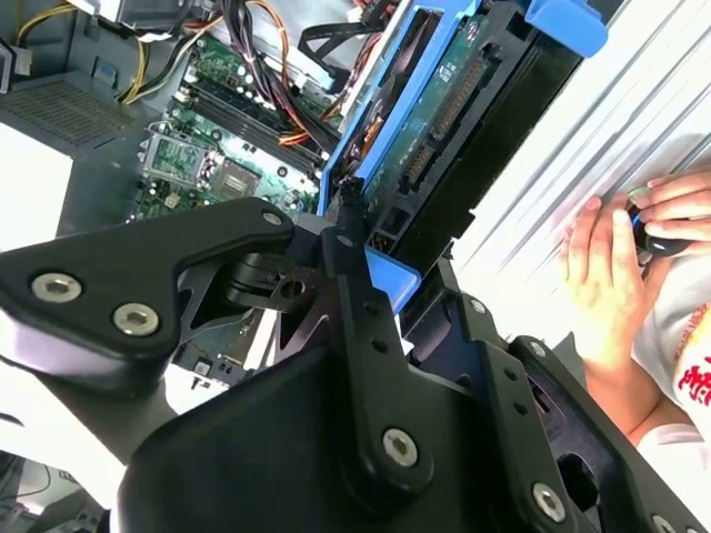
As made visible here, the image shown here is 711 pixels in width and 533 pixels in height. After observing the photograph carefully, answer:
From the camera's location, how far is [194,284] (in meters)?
0.093

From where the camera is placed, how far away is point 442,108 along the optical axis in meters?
0.118

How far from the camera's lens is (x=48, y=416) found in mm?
64

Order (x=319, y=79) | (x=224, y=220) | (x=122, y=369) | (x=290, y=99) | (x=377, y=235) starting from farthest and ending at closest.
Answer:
(x=319, y=79), (x=290, y=99), (x=377, y=235), (x=224, y=220), (x=122, y=369)

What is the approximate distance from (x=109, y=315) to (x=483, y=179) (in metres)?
0.097

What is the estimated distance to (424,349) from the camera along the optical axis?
5.22 inches

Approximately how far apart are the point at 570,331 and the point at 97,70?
0.611 m

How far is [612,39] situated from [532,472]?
451 millimetres

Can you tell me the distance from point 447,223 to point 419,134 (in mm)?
26

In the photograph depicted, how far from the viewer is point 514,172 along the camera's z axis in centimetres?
46.1

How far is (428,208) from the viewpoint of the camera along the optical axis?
12.7 centimetres

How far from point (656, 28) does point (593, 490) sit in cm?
45.2

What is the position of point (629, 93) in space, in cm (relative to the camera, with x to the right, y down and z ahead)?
(26.4, -16.4, 41.8)

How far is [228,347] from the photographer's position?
463mm

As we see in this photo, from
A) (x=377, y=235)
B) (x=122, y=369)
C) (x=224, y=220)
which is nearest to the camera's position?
(x=122, y=369)

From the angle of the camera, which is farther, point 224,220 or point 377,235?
point 377,235

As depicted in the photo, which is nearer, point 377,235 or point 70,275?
point 70,275

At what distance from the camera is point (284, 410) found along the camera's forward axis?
0.226 feet

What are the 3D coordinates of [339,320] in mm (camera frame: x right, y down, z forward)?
(-3, 11, 85)

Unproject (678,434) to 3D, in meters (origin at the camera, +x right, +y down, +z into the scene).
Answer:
(0.451, 0.237, 0.604)

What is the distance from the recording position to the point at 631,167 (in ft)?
1.484

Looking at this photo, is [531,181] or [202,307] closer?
[202,307]
